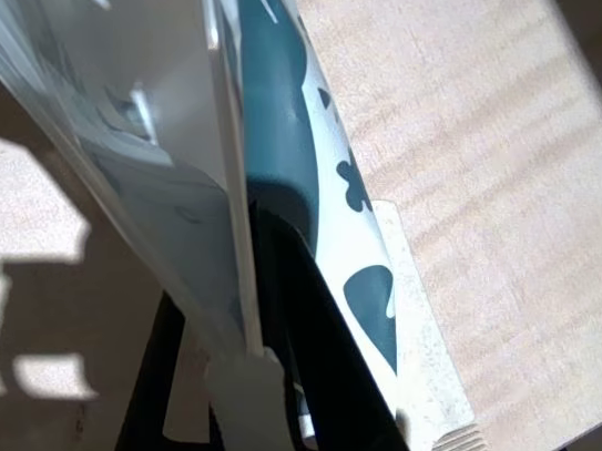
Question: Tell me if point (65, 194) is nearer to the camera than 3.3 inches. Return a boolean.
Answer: false

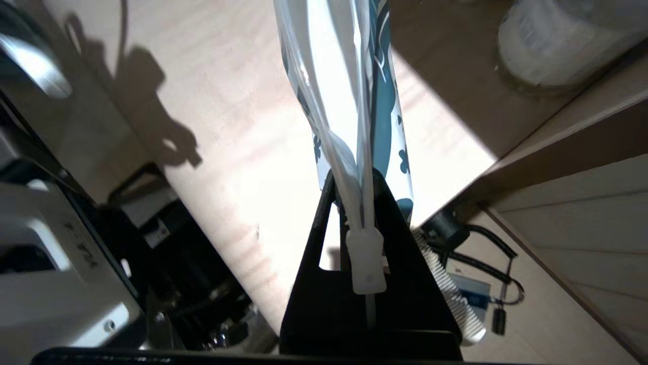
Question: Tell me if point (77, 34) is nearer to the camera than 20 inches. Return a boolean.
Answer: true

